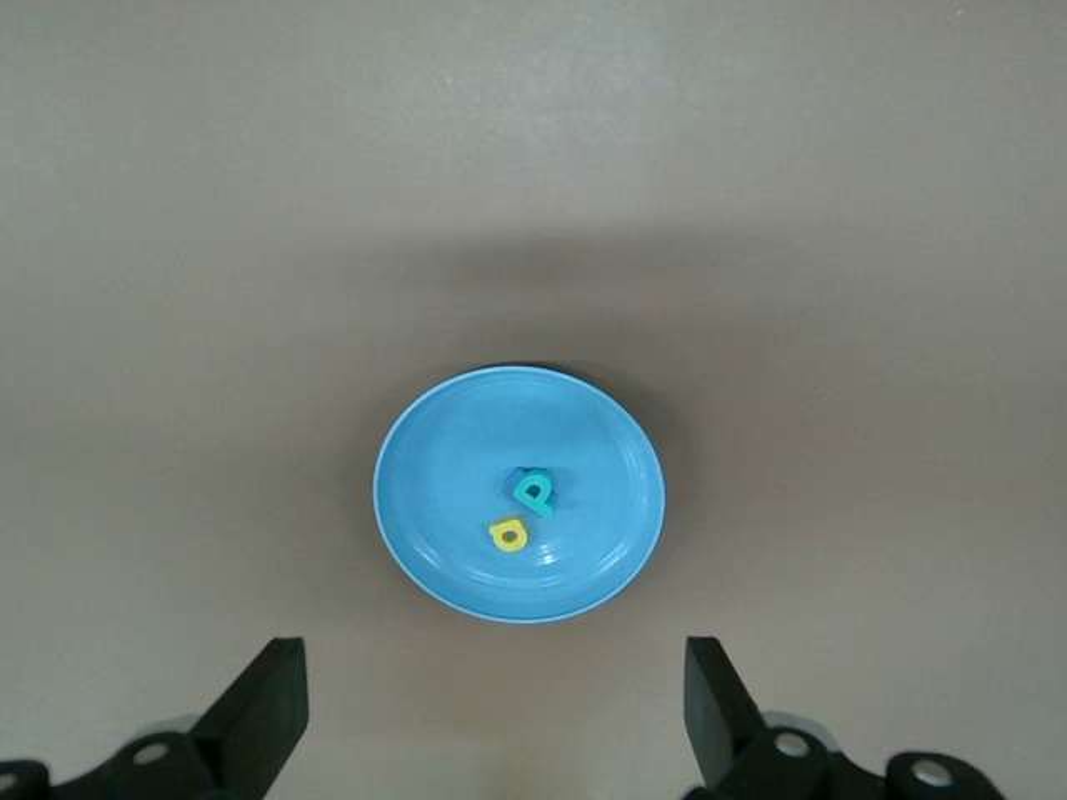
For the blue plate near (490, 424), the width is 20 centimeters.
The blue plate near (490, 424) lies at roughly 44 centimeters from the camera.
